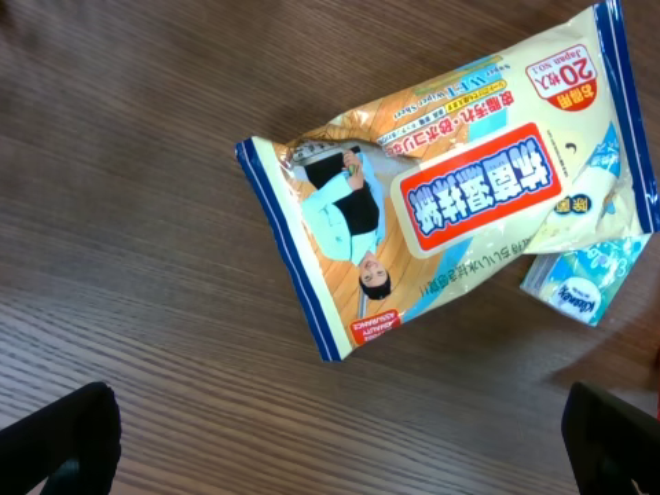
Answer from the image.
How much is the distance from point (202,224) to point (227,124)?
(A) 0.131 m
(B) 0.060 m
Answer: B
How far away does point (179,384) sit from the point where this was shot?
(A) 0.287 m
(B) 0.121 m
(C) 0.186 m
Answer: A
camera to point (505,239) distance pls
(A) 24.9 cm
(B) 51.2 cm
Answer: A
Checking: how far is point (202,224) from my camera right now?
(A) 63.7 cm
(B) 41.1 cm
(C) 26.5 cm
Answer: C
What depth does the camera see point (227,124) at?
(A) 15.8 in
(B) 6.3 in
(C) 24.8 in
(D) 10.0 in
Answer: D
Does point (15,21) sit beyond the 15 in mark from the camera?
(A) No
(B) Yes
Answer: A
